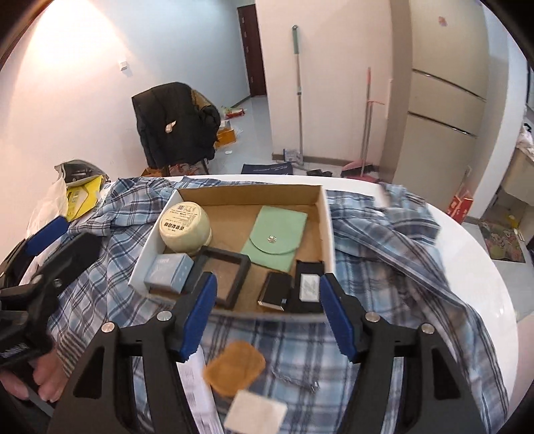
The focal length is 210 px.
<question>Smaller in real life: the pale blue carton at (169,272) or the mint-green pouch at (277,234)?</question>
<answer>pale blue carton</answer>
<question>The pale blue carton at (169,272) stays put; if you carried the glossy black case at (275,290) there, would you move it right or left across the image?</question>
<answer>left</answer>
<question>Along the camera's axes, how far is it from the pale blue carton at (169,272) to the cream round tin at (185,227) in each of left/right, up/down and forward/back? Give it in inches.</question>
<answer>0.5 to the right, then 2.1 up, then 1.2 forward</answer>
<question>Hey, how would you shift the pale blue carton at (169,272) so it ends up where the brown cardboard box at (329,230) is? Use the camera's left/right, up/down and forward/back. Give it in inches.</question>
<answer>7.5 to the right, then 2.0 up, then 0.4 forward</answer>
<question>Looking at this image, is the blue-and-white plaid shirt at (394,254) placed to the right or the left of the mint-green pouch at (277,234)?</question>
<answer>right</answer>
